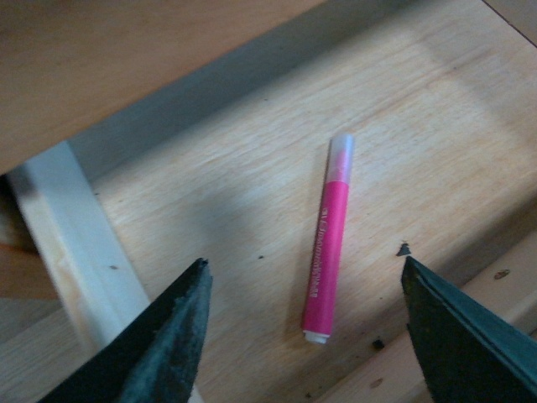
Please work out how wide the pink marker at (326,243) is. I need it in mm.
17 mm.

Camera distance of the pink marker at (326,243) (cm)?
20.5 cm.

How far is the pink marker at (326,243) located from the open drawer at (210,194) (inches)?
3.3 in.

